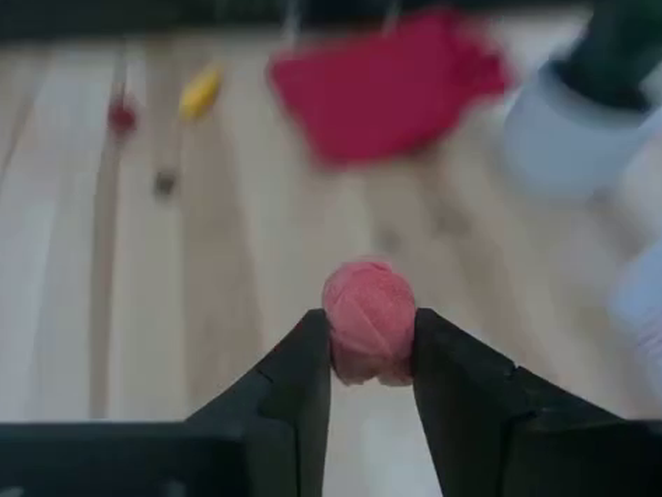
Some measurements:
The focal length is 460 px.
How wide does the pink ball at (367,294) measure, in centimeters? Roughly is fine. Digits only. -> 2
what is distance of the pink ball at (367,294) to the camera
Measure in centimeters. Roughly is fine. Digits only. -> 10
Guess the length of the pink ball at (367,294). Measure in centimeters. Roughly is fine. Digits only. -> 3
